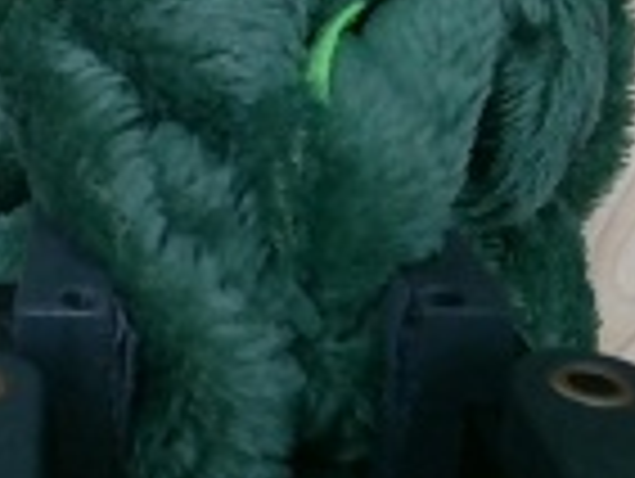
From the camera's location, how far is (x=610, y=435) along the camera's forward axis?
0.07 metres

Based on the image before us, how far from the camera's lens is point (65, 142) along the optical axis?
0.08 meters

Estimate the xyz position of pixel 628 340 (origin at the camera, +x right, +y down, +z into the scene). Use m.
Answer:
(0.077, 0.025, 0.274)

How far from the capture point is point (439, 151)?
3.36 inches

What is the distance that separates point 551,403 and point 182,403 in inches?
1.11

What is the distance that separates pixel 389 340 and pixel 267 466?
0.01m

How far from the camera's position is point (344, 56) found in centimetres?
8.2

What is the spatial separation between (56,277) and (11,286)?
0.01m

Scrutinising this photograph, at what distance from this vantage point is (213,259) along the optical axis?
0.08 m

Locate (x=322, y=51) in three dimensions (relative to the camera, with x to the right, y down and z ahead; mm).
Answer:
(0, -15, 81)

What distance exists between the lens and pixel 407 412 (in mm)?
82

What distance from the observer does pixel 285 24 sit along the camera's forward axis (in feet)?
0.25

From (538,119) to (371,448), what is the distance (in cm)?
4.0

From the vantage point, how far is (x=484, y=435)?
0.08m

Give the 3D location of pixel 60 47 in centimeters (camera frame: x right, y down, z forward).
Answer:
(-2.0, -1.5, 7.5)

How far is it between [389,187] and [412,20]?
0.01 metres

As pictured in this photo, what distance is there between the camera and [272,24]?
0.07 m
